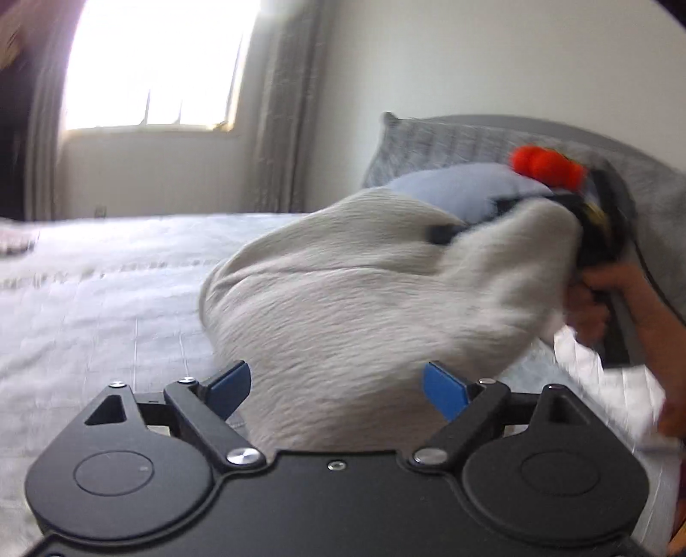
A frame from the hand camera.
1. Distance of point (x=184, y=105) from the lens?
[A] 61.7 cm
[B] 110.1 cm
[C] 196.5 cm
C
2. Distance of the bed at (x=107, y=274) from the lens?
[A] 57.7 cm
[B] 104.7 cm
A
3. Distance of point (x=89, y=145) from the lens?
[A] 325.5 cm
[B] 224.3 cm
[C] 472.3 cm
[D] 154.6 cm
D
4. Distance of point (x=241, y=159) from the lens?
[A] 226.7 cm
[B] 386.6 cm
A
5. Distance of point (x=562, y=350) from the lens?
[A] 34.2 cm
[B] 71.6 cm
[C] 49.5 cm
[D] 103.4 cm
C
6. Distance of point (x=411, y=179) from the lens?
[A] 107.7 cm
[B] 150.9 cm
A
